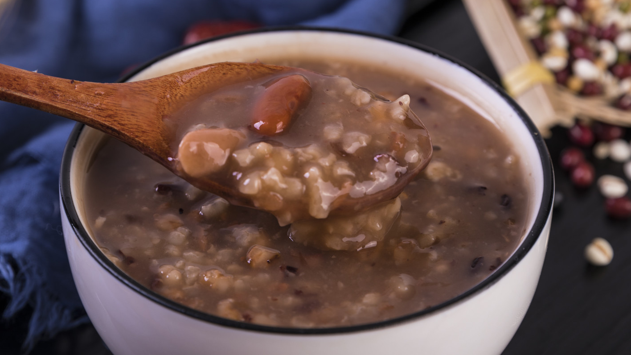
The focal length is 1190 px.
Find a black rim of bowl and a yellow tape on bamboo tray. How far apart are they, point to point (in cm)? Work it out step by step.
Black rim of bowl: pixel (315, 331), depth ≈ 23.7 cm
Yellow tape on bamboo tray: pixel (526, 77), depth ≈ 37.8 cm
Gap in the image plane ≈ 9.1 cm
Depth gap = 37.8 - 23.7 = 14.1 cm
Distance = sqrt(gap in the image plane^2 + depth gap^2) = sqrt(9.1^2 + 14.1^2) = 16.8 cm
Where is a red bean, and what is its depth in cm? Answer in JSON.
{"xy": [280, 104], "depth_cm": 27.9}
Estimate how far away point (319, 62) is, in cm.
32.3
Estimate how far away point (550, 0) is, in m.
0.394
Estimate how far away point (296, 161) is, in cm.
27.1
